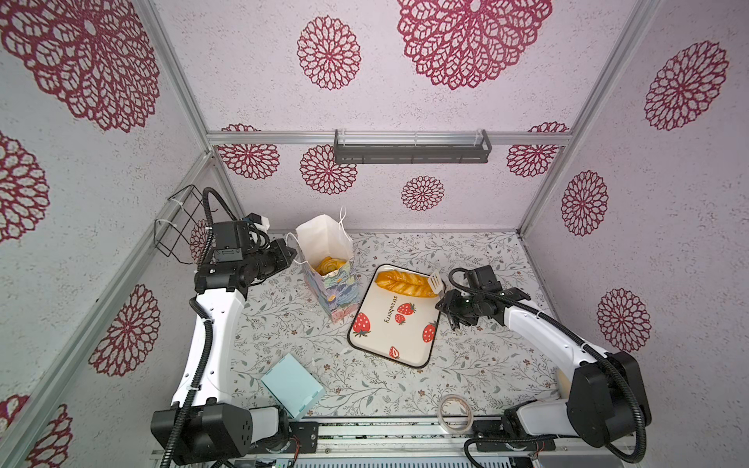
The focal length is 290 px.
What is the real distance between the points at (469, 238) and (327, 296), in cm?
69.2
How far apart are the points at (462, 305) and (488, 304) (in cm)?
13.5
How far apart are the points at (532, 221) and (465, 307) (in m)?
0.690
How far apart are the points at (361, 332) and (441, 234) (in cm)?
56.0
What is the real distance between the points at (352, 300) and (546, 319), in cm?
56.0
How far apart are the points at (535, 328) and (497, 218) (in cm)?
80.8
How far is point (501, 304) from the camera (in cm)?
60.4
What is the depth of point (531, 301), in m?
0.598
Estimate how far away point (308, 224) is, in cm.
90.1
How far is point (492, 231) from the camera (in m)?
1.257
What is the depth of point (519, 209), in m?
1.201
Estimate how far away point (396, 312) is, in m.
0.995
